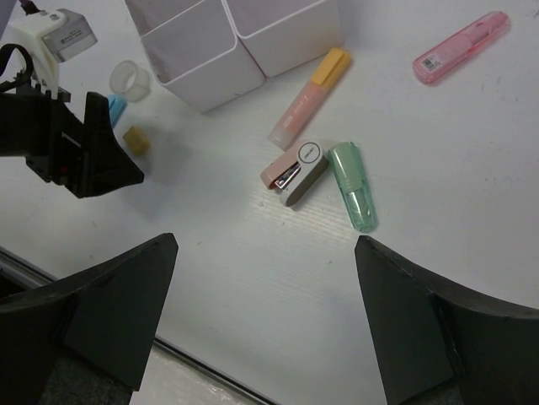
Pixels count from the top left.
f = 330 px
For my lab report, what is the width of the green highlighter at pixel x=343, y=156?
=> Something like 2.5 cm.
The white organiser at pixel x=182, y=34 — depth?
=> Depth: 33.1 cm.
I'd like to know the distance between the tan eraser at pixel x=136, y=138 and the white organiser at pixel x=182, y=34.
=> Best guess: 14.5 cm.
Depth estimate for the green highlighter at pixel x=343, y=156, please.
=> Roughly 30.7 cm.
